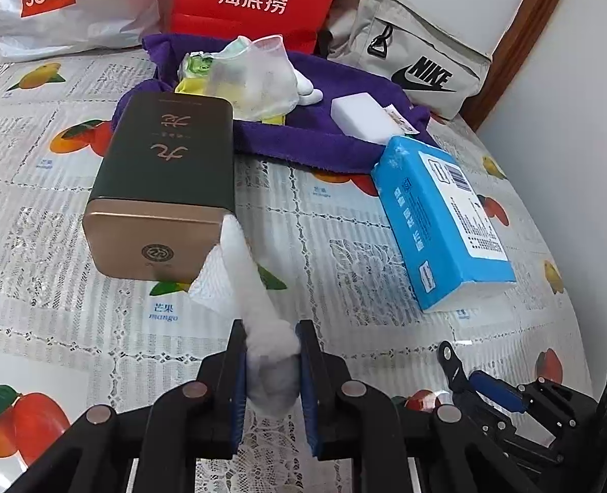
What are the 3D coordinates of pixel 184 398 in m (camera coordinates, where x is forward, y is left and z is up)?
(0.068, 0.029, -0.038)

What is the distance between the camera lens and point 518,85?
1.874 feet

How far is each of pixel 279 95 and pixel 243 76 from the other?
0.165 ft

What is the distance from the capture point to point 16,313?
12.6 cm

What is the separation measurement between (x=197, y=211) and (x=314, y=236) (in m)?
0.120

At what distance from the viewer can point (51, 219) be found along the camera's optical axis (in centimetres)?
16.9

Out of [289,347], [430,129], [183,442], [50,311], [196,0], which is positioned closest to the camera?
[183,442]

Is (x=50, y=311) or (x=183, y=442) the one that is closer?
(x=183, y=442)

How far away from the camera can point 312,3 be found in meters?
0.358

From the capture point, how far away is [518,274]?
0.343 meters

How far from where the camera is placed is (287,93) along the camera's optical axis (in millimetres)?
242

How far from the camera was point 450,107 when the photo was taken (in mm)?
532

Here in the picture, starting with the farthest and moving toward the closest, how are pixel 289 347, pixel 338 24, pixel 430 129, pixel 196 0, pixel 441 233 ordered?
pixel 430 129 > pixel 338 24 > pixel 196 0 > pixel 441 233 > pixel 289 347

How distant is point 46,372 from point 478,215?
1.122 feet

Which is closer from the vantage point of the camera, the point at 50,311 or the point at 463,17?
the point at 50,311

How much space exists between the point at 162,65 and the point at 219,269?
0.820 ft

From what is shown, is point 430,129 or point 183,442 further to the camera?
point 430,129

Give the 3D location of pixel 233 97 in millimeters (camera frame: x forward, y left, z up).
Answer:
(251, 59, 132)

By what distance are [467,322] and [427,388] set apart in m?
0.083

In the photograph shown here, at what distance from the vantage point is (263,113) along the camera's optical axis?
243 mm

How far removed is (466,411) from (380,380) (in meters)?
0.081

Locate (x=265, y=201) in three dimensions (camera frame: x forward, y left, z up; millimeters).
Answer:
(250, 31, 36)

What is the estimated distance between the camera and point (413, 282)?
25.0cm
